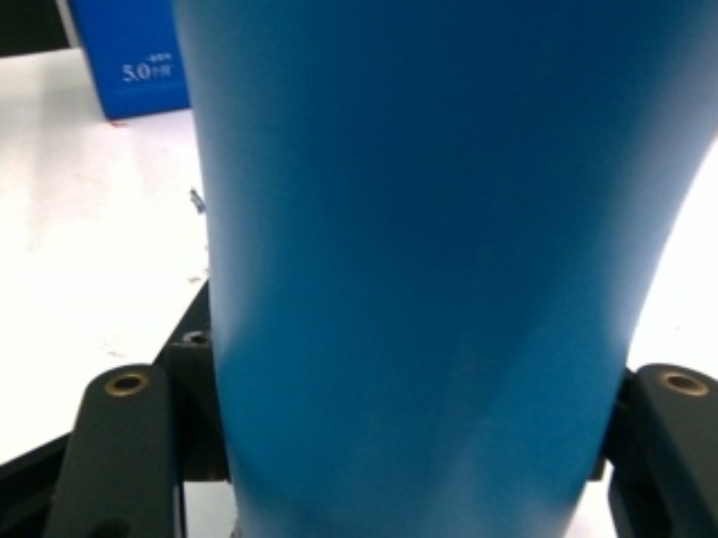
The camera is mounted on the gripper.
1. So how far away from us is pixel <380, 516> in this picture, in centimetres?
Approx. 6.5 centimetres
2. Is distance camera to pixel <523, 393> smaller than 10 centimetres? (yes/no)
Yes
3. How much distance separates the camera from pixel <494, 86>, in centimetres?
Approx. 3.8 centimetres
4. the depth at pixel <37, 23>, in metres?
Approx. 1.266 metres
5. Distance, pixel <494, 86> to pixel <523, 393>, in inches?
Approx. 1.4 inches
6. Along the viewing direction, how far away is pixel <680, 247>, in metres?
Approx. 0.237 metres
